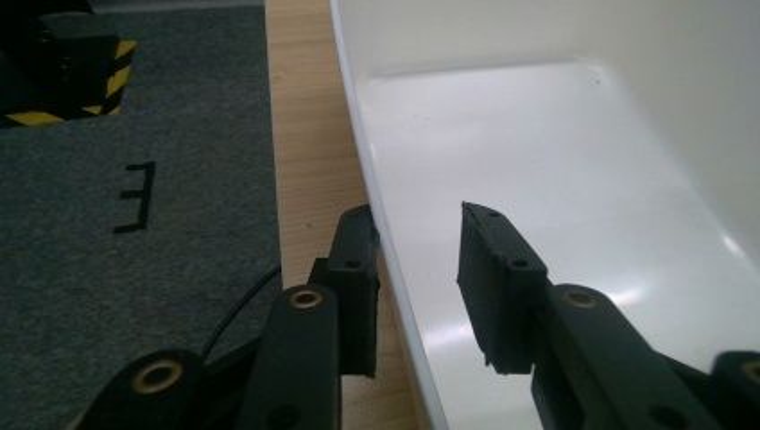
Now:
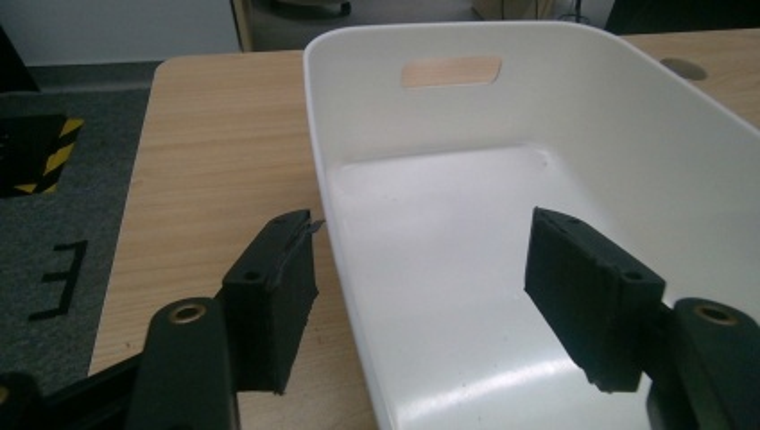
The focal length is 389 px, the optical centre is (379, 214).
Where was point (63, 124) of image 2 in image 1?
[117, 45]
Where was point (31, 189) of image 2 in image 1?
[97, 110]
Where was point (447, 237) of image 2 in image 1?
[597, 136]
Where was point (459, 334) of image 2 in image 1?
[624, 227]
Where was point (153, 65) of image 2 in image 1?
out of view
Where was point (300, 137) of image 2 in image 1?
hidden
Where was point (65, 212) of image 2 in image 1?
[131, 134]
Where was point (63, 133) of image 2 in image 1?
[119, 55]
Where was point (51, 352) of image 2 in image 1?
[137, 261]
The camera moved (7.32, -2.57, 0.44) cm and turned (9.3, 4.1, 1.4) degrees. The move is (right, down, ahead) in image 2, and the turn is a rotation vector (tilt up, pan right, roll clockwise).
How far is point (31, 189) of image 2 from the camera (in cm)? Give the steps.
Same point in image 1: (97, 110)
Lens distortion: small
Corrected for the turn = (97, 110) rotated by (-9.3, -4.1, -1.4) degrees = (60, 179)
Shift in x = 60 − 31 = 29 px
Pixels from centre = 60 − 379 = -319 px
Depth = (focal length × move right − pixels from centre × move ahead) ÷ shift = (389 × 7.32 − (-319) × 0.44) ÷ 29 = (2847.48 − (-140.36)) ÷ 29 = 2987.84 ÷ 29 = 103.0 cm
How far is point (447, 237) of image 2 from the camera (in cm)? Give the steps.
Same point in image 1: (597, 136)
Lens distortion: small
Corrected for the turn = (597, 136) rotated by (-9.3, -4.1, -1.4) degrees = (557, 197)
Shift in x = 557 − 447 = 110 px
Pixels from centre = 557 − 379 = 178 px
Depth = (focal length × move right − pixels from centre × move ahead) ÷ shift = (389 × 7.32 − 178 × 0.44) ÷ 110 = (2847.48 − 78.32) ÷ 110 = 2769.16 ÷ 110 = 25.2 cm
